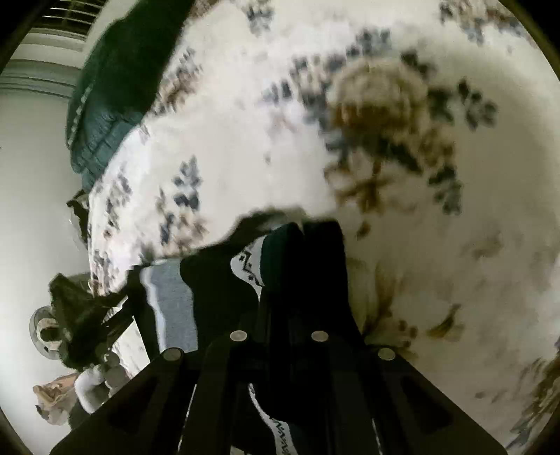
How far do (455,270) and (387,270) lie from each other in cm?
5.0

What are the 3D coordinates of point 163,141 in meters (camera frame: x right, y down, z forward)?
(-0.193, -0.153, 0.281)

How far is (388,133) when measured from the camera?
13.1 centimetres

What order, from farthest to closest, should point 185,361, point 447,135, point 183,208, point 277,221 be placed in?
point 183,208, point 277,221, point 447,135, point 185,361

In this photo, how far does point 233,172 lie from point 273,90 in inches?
3.78

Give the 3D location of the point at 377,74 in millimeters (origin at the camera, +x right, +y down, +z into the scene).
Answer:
(80, -138, 129)

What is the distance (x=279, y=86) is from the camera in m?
0.177

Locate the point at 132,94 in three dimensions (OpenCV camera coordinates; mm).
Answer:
(-327, -308, 297)

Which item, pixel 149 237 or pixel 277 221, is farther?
pixel 149 237

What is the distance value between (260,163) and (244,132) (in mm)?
45

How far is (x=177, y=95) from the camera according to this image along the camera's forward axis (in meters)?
0.279

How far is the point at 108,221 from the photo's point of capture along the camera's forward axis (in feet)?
1.362

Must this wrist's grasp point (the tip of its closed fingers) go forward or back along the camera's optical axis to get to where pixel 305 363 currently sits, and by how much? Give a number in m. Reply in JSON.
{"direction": "back", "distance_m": 0.058}

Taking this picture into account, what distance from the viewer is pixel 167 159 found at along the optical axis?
0.878 ft

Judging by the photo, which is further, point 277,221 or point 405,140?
point 277,221

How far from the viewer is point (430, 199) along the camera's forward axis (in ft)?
0.383

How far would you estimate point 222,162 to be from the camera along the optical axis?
208 mm

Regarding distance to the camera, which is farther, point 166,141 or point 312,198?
point 166,141

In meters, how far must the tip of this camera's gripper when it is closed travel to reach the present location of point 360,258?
0.058

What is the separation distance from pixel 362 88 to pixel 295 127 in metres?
0.070

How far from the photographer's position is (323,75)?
0.154 m

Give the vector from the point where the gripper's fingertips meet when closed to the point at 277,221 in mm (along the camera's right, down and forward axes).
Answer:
(-7, -49, 46)

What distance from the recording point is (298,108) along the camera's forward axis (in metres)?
0.167

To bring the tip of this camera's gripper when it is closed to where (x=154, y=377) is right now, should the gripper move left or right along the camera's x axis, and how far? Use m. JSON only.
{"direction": "left", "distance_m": 0.045}

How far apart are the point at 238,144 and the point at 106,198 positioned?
519mm

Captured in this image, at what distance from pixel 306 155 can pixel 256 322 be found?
0.427 feet

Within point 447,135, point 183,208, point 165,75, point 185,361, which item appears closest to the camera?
point 185,361
